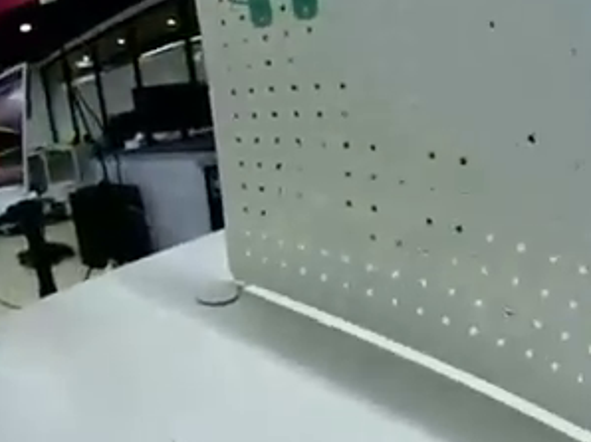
the surface at (x=443, y=171) distance from lens: 30.9 cm
the surface at (x=149, y=337) camera depth: 38.8 cm
the surface at (x=183, y=395) distance from lens: 30.3 cm
the surface at (x=312, y=44) or the surface at (x=14, y=84) farther away: The surface at (x=14, y=84)
